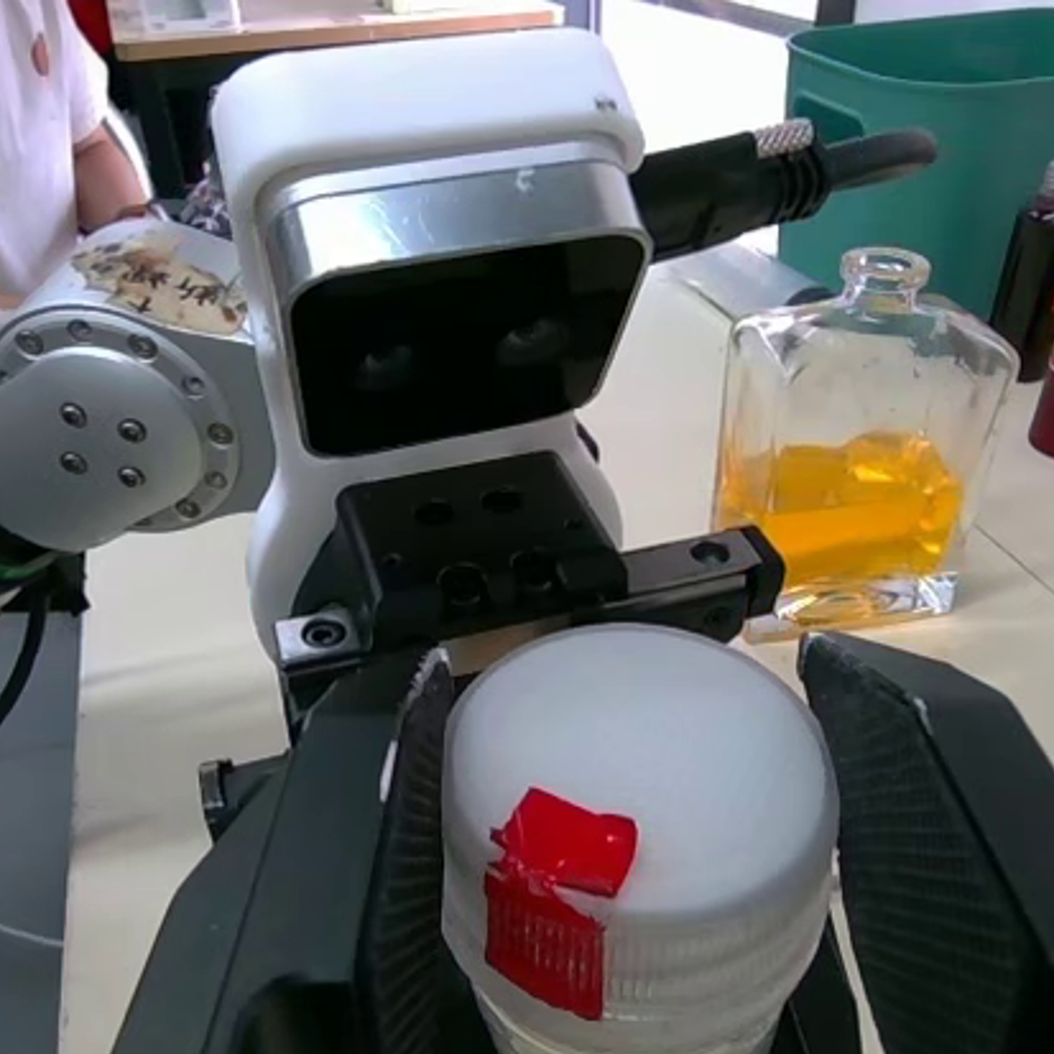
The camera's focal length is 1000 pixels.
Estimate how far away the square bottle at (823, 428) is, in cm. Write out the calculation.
Real size ~ 9.8 cm
Edge pixels: (727, 400), (981, 475)
Size in the image = sqrt((981 - 727)**2 + (475 - 400)**2) = 265 px
Distance from the camera = focal length * real size / size in the image = 1000 * 9.8 / 265 = 37.0 cm
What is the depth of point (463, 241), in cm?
10.1
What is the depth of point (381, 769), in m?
0.073
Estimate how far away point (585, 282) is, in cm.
11.1
